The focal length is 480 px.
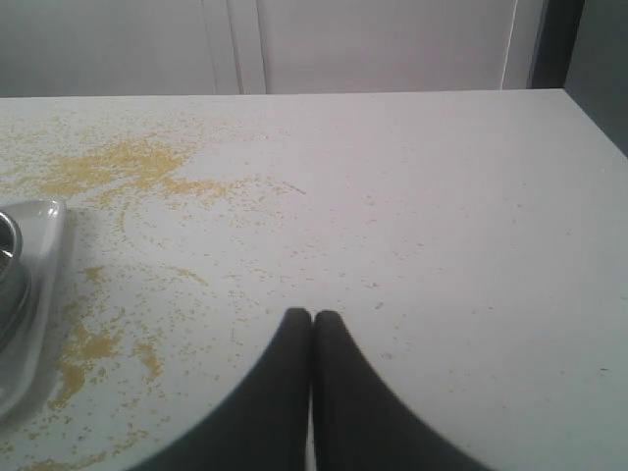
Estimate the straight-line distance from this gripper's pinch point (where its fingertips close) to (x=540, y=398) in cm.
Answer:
24.2

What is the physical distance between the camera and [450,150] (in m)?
0.561

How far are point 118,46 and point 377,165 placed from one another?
0.639m

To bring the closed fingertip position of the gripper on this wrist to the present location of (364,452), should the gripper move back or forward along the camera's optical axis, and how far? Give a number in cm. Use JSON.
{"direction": "back", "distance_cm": 5.8}

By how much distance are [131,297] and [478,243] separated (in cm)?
29.3

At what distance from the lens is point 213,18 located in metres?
0.881

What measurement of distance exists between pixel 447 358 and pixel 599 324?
4.49 inches

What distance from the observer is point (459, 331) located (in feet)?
1.133

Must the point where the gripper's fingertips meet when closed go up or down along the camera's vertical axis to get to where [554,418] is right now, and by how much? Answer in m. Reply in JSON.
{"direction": "down", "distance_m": 0.089}

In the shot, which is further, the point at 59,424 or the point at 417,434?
the point at 59,424

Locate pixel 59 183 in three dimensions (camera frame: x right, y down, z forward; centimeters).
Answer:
(-28.0, -3.4, 54.0)

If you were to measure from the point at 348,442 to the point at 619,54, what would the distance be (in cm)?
82.5

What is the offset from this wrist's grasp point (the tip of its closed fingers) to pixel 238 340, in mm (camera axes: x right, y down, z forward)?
(-53, 59, 228)

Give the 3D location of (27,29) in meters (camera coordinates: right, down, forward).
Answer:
(-0.539, -0.349, 0.923)

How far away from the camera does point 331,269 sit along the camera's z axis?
0.405 metres

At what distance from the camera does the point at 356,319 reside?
0.359 m

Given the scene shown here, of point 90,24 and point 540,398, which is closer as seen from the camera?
point 540,398

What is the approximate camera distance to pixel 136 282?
404 mm

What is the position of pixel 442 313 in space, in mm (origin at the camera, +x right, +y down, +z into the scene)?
(96, 73, 360)

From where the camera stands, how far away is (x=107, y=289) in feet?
1.304

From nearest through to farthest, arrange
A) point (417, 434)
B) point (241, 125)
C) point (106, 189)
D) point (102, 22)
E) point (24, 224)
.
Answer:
point (417, 434) → point (24, 224) → point (106, 189) → point (241, 125) → point (102, 22)

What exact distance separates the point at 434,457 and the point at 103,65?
40.83 inches

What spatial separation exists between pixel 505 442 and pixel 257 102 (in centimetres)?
55.2

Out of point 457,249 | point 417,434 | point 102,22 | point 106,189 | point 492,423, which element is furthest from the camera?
point 102,22

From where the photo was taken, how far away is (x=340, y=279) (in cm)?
39.5

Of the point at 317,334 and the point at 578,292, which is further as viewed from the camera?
the point at 578,292

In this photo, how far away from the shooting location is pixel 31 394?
0.320 meters
